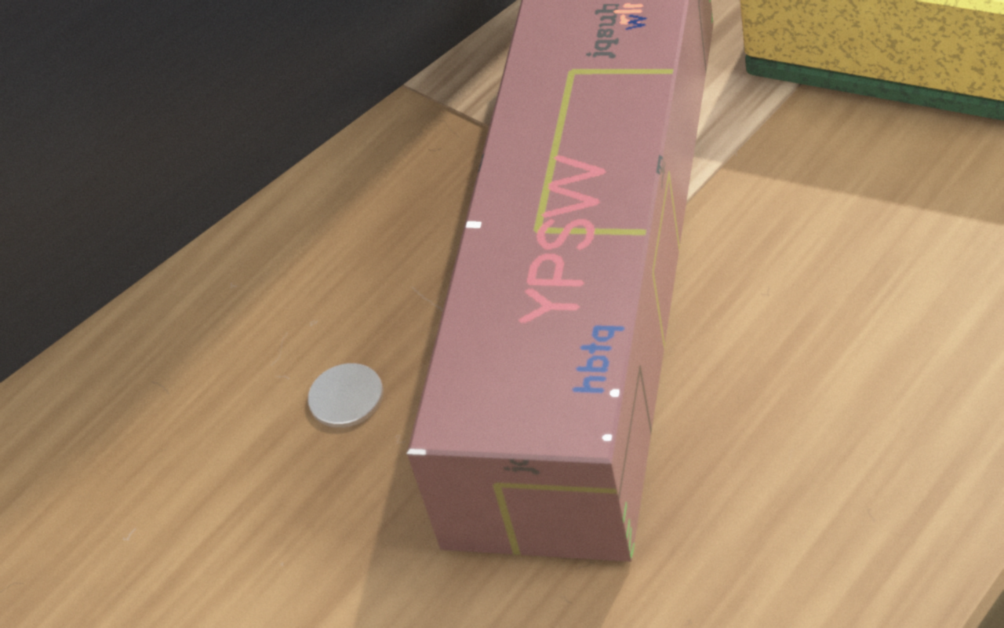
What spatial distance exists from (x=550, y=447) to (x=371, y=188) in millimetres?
139

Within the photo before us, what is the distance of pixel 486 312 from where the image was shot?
0.406m

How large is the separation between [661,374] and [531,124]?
0.068 metres

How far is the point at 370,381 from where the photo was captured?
44.8cm

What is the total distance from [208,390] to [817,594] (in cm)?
16.1

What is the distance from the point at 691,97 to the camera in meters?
0.473

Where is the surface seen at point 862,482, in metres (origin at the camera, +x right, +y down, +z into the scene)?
(0.081, 0.038, 0.408)

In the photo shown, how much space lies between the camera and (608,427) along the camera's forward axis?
0.380 meters

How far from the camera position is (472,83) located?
51.4 cm

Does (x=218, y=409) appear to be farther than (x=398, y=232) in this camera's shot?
No

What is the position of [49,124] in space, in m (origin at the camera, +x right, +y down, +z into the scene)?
(-0.109, -0.046, 0.439)

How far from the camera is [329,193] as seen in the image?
0.496 meters

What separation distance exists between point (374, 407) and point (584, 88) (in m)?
0.093

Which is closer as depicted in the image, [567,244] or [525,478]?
[525,478]

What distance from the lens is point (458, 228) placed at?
0.480 metres

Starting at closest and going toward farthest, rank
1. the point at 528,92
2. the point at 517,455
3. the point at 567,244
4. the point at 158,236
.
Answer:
1. the point at 517,455
2. the point at 567,244
3. the point at 528,92
4. the point at 158,236

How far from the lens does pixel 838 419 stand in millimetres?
420
